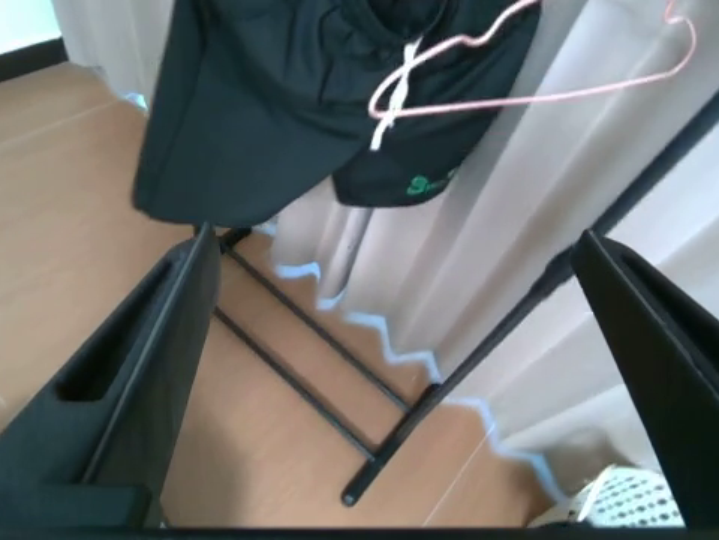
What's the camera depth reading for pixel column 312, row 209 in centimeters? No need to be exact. approximately 127 cm
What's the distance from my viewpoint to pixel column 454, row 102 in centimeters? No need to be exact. approximately 69 cm
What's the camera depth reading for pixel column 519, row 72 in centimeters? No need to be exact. approximately 68 cm
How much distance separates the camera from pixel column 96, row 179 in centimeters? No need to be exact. approximately 151 cm
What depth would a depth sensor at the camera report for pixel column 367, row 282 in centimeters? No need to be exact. approximately 127 cm
